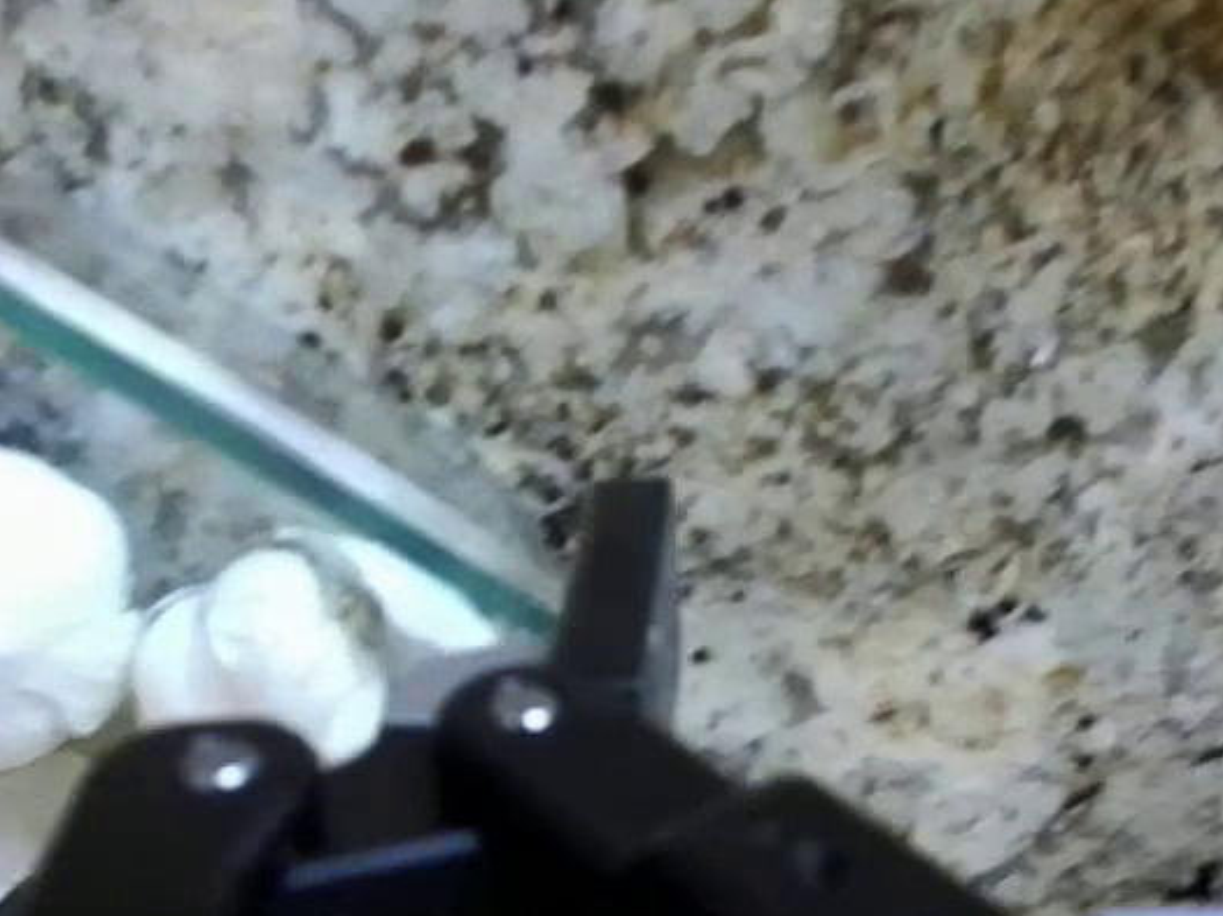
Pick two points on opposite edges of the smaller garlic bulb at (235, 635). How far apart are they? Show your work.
Real size: about 4.1 cm
Edges: (148, 616), (382, 668)
Apparent size = sqrt((382 - 148)^2 + (668 - 616)^2) = 240 px
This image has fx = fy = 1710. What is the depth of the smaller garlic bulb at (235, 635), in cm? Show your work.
Depth = focal length * real size / apparent size = 1710 * 4.1 / 240 = 29.2 cm
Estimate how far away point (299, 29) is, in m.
0.28
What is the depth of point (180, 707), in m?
0.29
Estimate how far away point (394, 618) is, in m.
0.32
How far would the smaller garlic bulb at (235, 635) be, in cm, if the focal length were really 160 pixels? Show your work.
Depth = focal length * real size / apparent size = 160 * 4.1 / 240 = 2.7 cm
